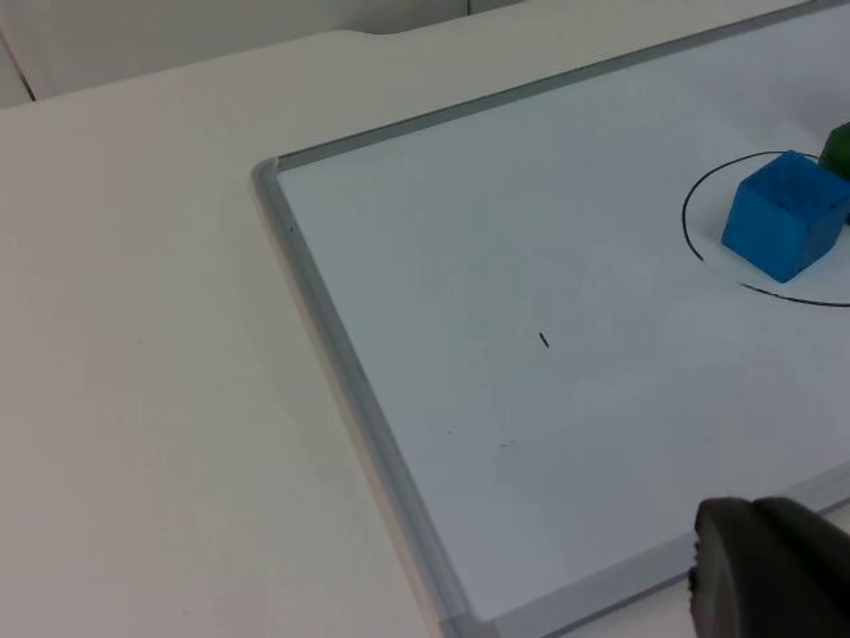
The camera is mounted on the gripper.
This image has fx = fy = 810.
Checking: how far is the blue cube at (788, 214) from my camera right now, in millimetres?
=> ~478 millimetres
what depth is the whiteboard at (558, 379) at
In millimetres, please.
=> ~471 millimetres
